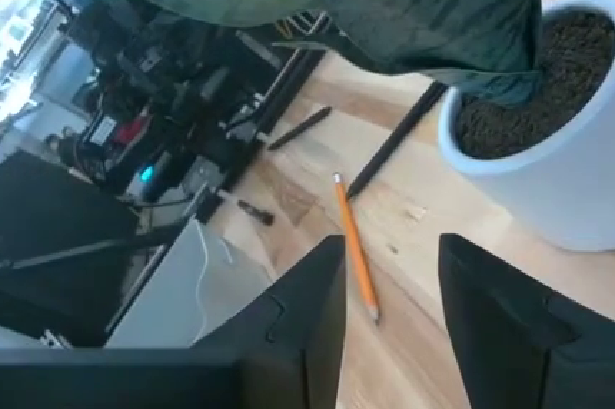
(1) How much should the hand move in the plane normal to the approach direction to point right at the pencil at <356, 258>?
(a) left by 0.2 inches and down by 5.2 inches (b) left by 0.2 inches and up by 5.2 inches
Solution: (a)
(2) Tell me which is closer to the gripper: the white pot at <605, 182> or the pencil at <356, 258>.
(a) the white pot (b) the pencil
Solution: (a)
